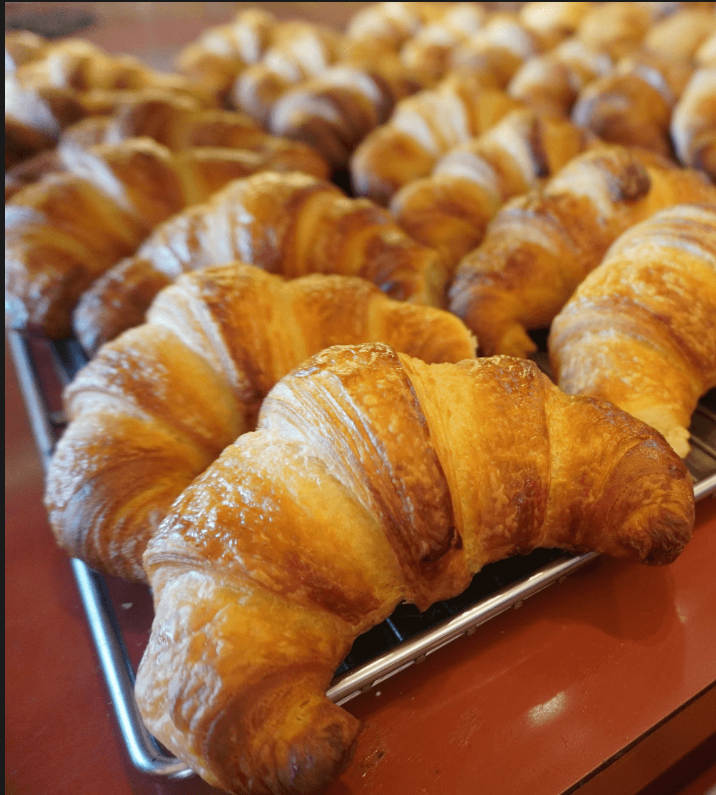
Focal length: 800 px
**What's the distance to the croissant seen at [205, 390] from the camera position? Reply in plain English.**
I'd say 0.237 m.

